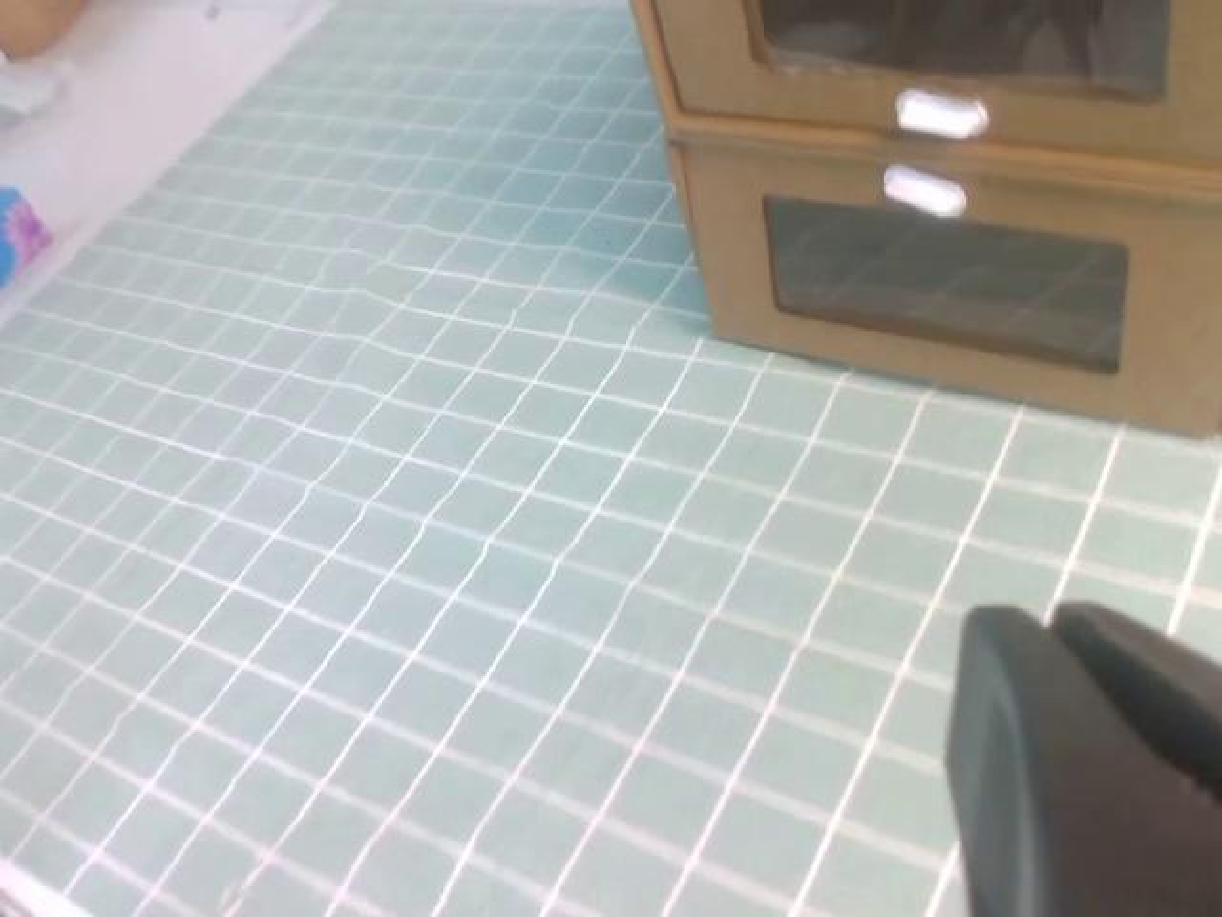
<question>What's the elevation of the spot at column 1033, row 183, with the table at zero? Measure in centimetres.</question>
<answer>13.5 cm</answer>
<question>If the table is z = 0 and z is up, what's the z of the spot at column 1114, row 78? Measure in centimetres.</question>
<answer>18.2 cm</answer>
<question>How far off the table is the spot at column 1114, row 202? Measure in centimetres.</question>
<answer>12.9 cm</answer>
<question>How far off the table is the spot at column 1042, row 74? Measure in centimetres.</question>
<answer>18.1 cm</answer>
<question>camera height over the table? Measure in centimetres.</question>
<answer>44.7 cm</answer>
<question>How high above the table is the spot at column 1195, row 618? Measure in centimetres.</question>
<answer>0.0 cm</answer>
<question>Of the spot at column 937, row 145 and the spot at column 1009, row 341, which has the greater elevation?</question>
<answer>the spot at column 937, row 145</answer>
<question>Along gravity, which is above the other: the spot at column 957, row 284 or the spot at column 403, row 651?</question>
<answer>the spot at column 957, row 284</answer>
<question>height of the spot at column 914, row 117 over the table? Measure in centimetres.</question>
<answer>16.0 cm</answer>
